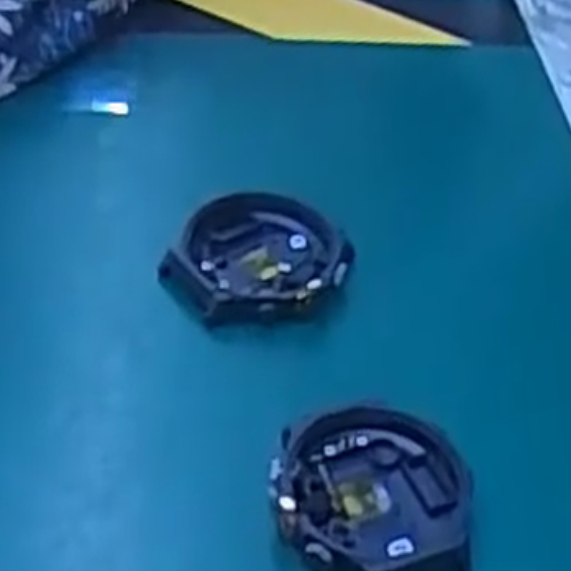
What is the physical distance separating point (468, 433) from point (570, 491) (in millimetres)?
54

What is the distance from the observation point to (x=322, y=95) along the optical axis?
0.494 meters

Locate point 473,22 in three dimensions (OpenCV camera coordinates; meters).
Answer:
(0.080, -0.112, 0.535)

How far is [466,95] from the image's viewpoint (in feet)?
1.676

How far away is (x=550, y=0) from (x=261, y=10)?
11.7 cm

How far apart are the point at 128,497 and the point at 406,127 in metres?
0.228

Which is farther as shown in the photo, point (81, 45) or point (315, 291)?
point (81, 45)

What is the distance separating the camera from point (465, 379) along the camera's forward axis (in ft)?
1.721

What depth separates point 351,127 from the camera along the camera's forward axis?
0.498 metres

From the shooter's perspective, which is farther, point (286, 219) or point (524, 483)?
point (524, 483)

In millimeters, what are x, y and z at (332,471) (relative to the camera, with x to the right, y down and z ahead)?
(12, 48, 339)

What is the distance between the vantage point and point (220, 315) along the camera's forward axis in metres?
0.376

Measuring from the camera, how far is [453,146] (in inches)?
20.24

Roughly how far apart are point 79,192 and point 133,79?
7.3cm

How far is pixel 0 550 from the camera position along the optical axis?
12.44 inches

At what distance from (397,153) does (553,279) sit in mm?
83

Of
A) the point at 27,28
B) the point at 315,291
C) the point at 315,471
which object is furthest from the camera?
the point at 27,28

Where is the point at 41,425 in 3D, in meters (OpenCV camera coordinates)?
(-0.064, 0.036, 0.344)

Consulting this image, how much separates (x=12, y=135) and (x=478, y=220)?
0.191m

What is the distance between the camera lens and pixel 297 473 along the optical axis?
332mm

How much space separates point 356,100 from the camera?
0.500 m

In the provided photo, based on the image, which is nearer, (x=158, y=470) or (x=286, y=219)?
(x=158, y=470)

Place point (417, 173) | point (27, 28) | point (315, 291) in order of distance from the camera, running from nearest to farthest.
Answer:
point (315, 291)
point (27, 28)
point (417, 173)
